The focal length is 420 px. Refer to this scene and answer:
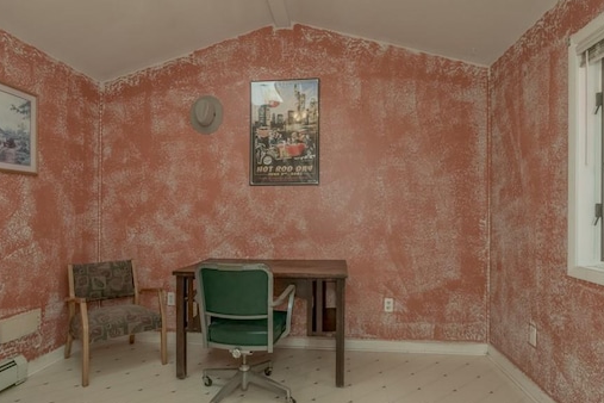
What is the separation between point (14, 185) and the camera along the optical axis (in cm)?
284

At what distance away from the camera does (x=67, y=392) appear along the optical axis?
9.02 feet

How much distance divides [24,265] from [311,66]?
281 cm

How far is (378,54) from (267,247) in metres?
1.97

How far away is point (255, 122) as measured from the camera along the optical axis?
12.3ft

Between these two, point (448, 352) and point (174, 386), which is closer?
point (174, 386)

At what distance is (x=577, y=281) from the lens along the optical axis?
2355 millimetres

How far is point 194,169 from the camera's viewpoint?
3.80 metres

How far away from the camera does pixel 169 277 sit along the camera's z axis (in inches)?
150

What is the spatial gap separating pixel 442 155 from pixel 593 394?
2009 millimetres

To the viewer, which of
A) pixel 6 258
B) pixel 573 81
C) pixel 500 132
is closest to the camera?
pixel 573 81

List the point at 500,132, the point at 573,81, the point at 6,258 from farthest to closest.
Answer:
the point at 500,132 → the point at 6,258 → the point at 573,81

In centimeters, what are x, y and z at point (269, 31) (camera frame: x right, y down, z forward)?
(-30, -155, 376)

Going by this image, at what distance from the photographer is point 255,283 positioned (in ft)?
8.22

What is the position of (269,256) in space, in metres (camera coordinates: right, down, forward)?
(-0.29, 0.49, 3.75)

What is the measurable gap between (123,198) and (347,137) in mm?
2146

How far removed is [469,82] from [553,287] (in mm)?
1857

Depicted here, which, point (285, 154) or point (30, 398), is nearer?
point (30, 398)

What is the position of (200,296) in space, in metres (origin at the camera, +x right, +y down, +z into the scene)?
(-0.63, 0.59, 2.59)

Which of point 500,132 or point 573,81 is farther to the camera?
point 500,132

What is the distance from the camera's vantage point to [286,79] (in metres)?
3.75

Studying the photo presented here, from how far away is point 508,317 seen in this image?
3267mm

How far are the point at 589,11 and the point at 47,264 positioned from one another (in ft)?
12.8
